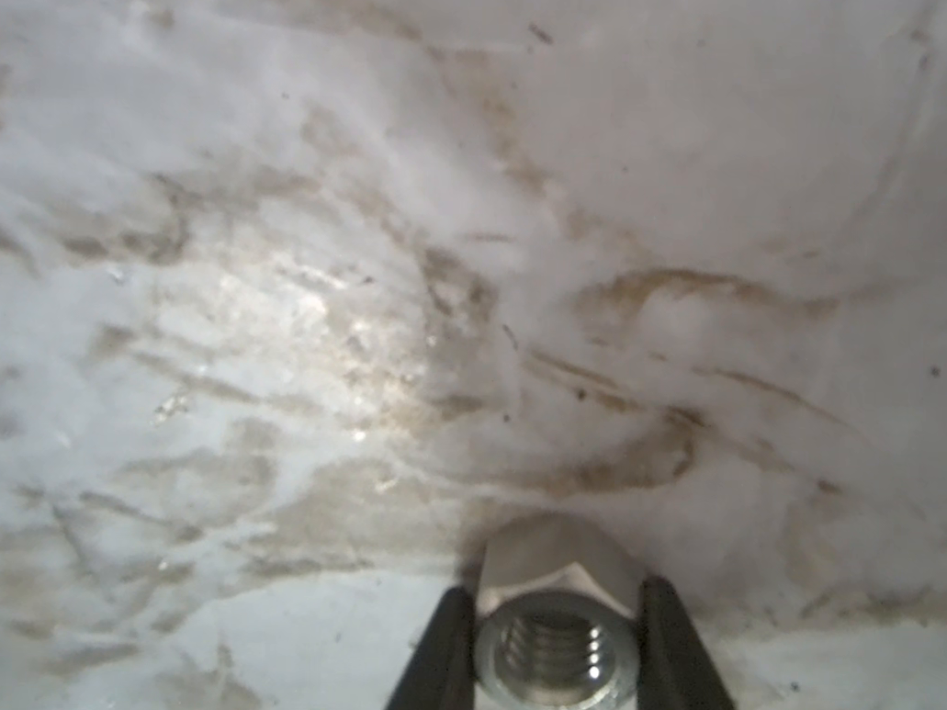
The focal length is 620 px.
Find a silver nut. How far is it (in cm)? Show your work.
Location: (555, 648)
Opposite edges: (476, 612), (634, 624)
Apparent span = √((634 - 476)² + (624 - 612)²) = 158 px
Real span ≈ 2.1 cm
Depth = focal length × real span / apparent span = 620 × 2.1 / 158 = 8.2 cm
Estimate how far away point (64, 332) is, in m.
0.086
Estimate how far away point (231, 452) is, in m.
0.091
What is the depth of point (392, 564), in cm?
9.6
